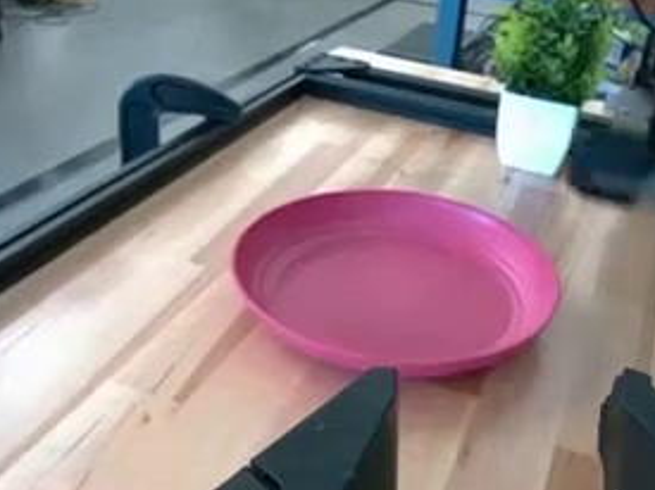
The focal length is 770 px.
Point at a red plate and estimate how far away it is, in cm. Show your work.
Pixel: (394, 279)
Endpoints: (233, 261), (557, 301)
Span in pixels = √((557 − 233)² + (301 − 261)²) = 326 px
Physical span ≈ 19.7 cm
Distance from the camera = focal length × physical span ÷ span in pixels = 770 × 19.7 ÷ 326 = 46.5 cm
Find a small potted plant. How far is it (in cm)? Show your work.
Pixel: (551, 46)
Endpoints: (493, 62), (601, 80)
Span in pixels = √((601 − 493)² + (80 − 62)²) = 109 px
Physical span ≈ 9.2 cm
Distance from the camera = focal length × physical span ÷ span in pixels = 770 × 9.2 ÷ 109 = 65.0 cm
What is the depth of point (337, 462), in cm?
7.6
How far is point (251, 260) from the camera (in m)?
0.47
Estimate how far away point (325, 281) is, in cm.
48.3
